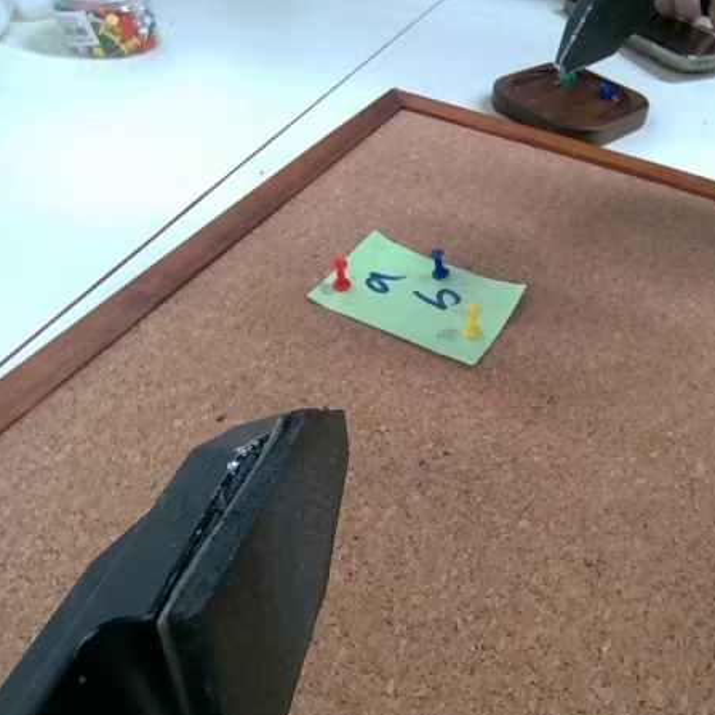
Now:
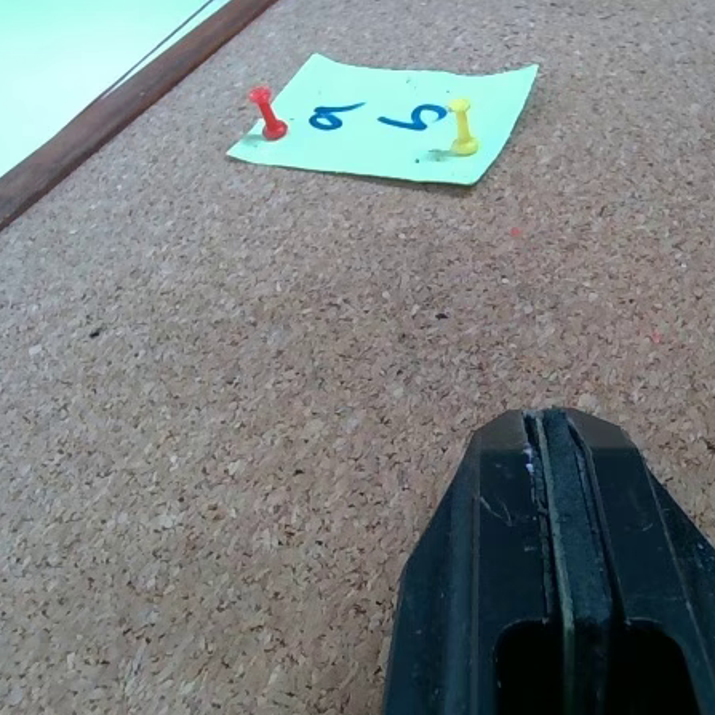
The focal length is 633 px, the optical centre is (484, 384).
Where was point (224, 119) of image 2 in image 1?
[303, 262]
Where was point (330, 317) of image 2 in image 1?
[376, 439]
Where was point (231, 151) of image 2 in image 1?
[310, 294]
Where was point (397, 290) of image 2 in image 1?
[420, 429]
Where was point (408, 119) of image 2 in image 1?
[434, 297]
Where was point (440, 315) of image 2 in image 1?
[445, 452]
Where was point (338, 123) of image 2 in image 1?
[386, 289]
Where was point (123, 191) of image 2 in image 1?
[231, 307]
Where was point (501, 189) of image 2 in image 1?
[490, 369]
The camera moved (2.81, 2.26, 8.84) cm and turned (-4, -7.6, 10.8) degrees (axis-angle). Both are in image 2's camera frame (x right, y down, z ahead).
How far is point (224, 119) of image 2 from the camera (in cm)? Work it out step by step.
In image 1: (303, 262)
Lens distortion: small
Corrected for the turn = (303, 262) rotated by (4, 7.6, -10.8) degrees = (366, 248)
Shift in x = 366 - 224 = 142 px
Pixels from centre = 366 - 484 = -118 px
Depth = (focal length · move right - pixels from centre · move ahead) / shift = (633 · 2.81 - (-118) · 8.84) / 142 = (1778.73 - (-1043.12)) / 142 = 2821.85 / 142 = 19.9 cm
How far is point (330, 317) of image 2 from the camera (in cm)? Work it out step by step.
In image 1: (376, 439)
Lens distortion: small
Corrected for the turn = (376, 439) rotated by (4, 7.6, -10.8) degrees = (469, 406)
Shift in x = 469 - 330 = 139 px
Pixels from centre = 469 - 484 = -15 px
Depth = (focal length · move right - pixels from centre · move ahead) / shift = (633 · 2.81 - (-15) · 8.84) / 139 = (1778.73 - (-132.6)) / 139 = 1911.33 / 139 = 13.8 cm
